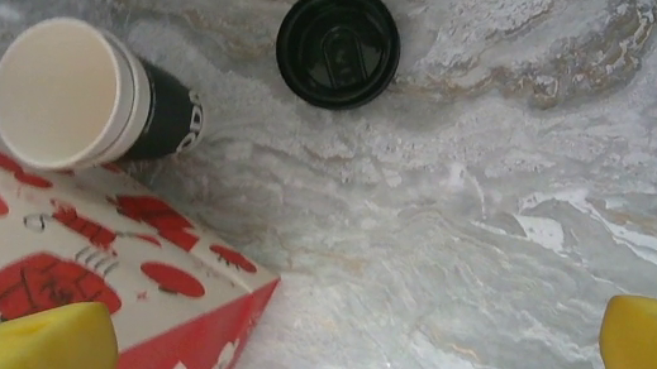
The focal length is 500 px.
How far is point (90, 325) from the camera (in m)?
0.086
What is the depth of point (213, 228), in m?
0.394
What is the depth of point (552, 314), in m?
0.333
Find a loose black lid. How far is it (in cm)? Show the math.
Pixel: (336, 46)
Opposite edges: (276, 47), (399, 47)
Size in the image = 399 - 276 = 123 px
True size: about 9.0 cm
Depth = focal length * true size / size in the image = 500 * 9.0 / 123 = 36.6 cm
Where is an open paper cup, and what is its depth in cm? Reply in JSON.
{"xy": [63, 91], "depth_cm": 29.7}
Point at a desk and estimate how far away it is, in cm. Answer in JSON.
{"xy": [555, 149], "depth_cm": 34.3}
